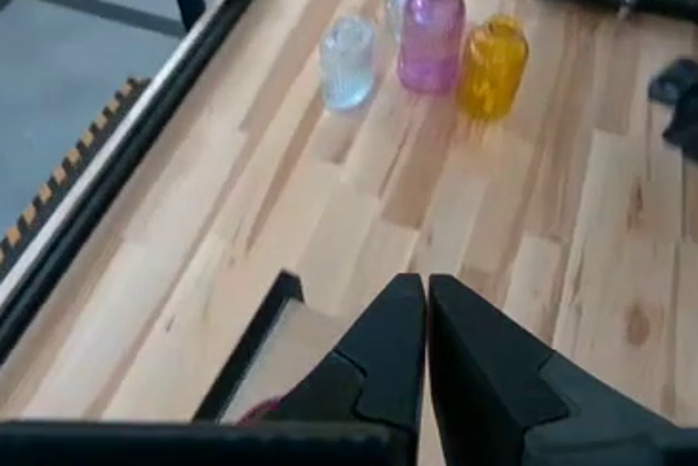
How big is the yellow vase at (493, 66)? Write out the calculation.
Physical size ≈ 10.1 cm
Endpoints: (485, 118), (502, 16)
Size in the image = √((502 - 485)² + (118 - 16)²) = 103 px
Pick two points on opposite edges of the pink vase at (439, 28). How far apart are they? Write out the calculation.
Physical size ≈ 5.8 cm
Endpoints: (404, 25), (462, 31)
Size in the image = √((462 - 404)² + (31 - 25)²) = 58 px
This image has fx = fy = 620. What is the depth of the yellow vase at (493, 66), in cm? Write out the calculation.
Depth = focal length · physical size / size in the image = 620 · 10.1 / 103 = 60.8 cm
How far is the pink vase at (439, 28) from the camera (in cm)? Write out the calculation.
Depth = focal length · physical size / size in the image = 620 · 5.8 / 58 = 62.0 cm
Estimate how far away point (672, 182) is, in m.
0.593
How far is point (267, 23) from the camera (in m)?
0.707
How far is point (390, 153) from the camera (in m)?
0.608
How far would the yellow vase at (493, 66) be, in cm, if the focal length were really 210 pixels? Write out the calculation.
Depth = focal length · physical size / size in the image = 210 · 10.1 / 103 = 20.6 cm
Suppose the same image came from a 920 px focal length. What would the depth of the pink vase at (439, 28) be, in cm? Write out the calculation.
Depth = focal length · physical size / size in the image = 920 · 5.8 / 58 = 92.0 cm
